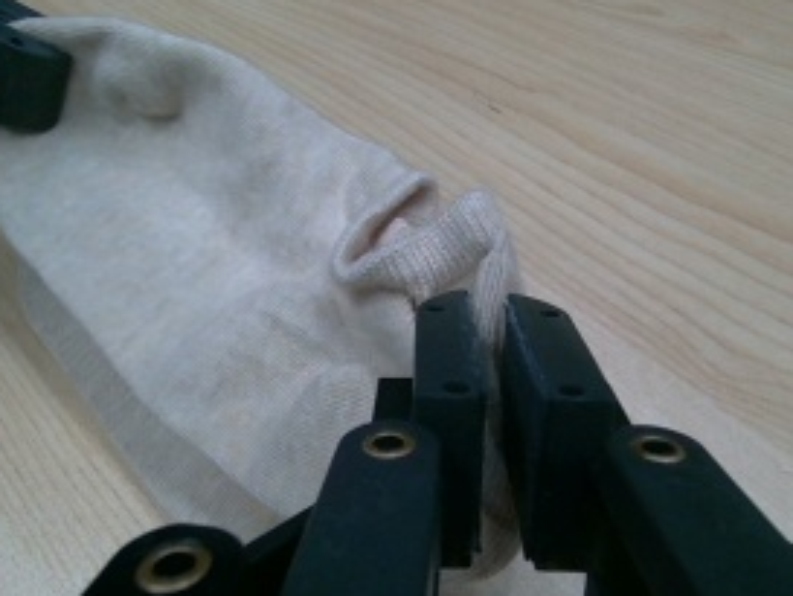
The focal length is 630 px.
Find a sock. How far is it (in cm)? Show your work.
Position in the image: (236, 245)
Opposite edges: (118, 445), (301, 104)
Size in the image = √((301 − 118)² + (445 − 104)²) = 387 px
Real size ≈ 9.5 cm
Distance = focal length × real size ÷ size in the image = 630 × 9.5 ÷ 387 = 15.5 cm
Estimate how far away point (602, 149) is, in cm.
23.5
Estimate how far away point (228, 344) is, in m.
0.122
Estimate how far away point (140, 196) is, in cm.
16.1
